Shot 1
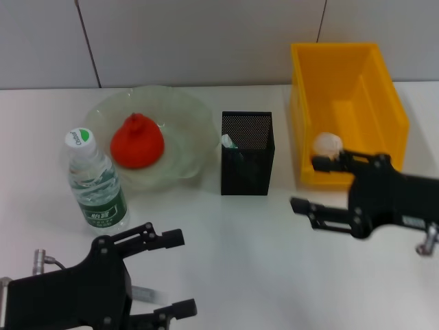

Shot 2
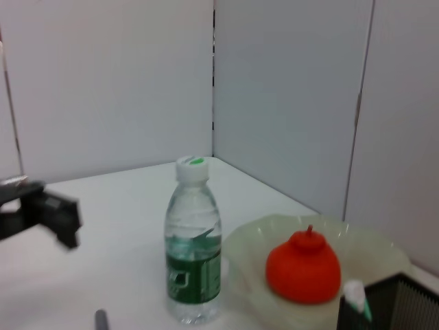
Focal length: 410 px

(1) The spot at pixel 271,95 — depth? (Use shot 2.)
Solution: about 761 mm
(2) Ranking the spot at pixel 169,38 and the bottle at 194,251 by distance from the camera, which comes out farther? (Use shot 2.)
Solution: the spot at pixel 169,38
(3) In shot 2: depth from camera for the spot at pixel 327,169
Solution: about 673 mm
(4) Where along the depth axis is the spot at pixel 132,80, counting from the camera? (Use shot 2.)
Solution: about 829 mm
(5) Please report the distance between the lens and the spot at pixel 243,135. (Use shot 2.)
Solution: about 866 mm
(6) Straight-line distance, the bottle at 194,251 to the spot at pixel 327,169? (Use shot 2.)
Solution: about 332 mm
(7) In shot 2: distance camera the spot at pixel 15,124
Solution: about 748 mm
